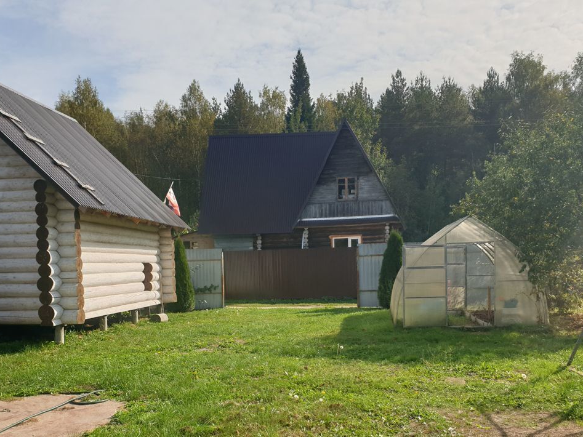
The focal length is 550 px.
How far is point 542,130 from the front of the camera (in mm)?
15134

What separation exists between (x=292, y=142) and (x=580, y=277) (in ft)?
61.1

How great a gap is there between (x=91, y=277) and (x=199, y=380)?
5.38m

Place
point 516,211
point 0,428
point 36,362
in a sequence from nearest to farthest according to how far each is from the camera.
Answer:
point 0,428 < point 36,362 < point 516,211

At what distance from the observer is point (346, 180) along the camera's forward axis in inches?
1031

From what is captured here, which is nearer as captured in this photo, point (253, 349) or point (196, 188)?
point (253, 349)

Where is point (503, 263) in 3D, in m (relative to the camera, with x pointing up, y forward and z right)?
(-1.02, 12.75, 4.81)

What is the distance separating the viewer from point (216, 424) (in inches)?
230

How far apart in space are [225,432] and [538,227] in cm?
966

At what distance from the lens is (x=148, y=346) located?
35.6ft

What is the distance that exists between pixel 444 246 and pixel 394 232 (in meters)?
5.60

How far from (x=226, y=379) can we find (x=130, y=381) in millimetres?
1368

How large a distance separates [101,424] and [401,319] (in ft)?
27.0

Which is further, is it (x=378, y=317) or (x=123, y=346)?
(x=378, y=317)

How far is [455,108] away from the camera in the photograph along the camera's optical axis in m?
50.0

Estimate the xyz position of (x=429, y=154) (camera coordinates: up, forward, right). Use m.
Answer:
(5.69, 49.53, 12.26)

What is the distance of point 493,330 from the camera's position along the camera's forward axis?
12204 mm

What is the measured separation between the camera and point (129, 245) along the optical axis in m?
14.6

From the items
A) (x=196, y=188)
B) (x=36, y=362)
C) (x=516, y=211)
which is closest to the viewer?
(x=36, y=362)

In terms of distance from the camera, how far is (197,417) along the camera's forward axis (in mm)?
6037

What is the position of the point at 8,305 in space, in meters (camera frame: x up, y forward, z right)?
(-1.80, 10.92, -5.82)

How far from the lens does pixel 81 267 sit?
1132 cm

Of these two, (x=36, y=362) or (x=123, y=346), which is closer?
(x=36, y=362)
